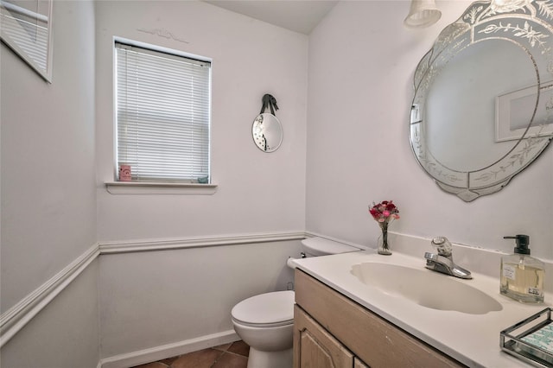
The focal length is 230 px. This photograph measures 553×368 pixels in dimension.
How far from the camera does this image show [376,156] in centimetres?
140

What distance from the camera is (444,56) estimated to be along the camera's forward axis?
104 centimetres

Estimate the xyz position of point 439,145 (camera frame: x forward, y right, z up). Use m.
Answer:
(1.07, 0.75, 0.18)

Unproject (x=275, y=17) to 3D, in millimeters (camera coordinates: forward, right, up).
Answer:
(1896, -11, 1366)

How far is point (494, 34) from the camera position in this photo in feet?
2.89

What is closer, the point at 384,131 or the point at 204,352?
the point at 384,131

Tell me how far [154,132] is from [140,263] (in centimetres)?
93

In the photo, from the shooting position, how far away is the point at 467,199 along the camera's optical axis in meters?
0.96

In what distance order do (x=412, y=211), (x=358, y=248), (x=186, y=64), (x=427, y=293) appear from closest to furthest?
(x=427, y=293) → (x=412, y=211) → (x=358, y=248) → (x=186, y=64)

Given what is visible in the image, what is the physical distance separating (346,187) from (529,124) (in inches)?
36.9

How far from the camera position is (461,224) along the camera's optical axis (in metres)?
0.97

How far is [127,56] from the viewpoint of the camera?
1.61 metres

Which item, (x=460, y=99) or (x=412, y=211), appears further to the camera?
(x=412, y=211)

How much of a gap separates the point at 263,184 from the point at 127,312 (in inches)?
51.7

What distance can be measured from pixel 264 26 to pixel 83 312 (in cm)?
232

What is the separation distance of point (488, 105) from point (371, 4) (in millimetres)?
1006

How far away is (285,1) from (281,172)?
1.30 m

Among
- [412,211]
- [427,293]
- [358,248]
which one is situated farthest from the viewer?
[358,248]

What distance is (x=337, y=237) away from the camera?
1693mm

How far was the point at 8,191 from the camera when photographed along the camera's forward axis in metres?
0.62

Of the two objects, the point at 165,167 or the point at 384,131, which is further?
the point at 165,167

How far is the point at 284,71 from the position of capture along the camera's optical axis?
204 cm

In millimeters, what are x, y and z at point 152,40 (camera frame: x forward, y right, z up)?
(1623, -872, 1012)
